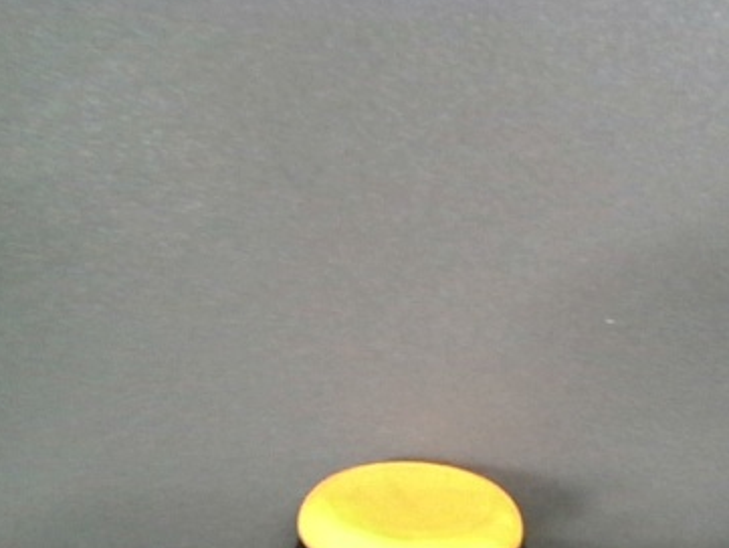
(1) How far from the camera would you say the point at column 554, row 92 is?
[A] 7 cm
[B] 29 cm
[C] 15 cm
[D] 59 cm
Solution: C
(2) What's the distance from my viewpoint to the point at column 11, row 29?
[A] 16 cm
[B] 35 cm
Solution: A
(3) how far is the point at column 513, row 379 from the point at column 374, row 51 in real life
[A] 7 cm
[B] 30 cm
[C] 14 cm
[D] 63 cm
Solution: A
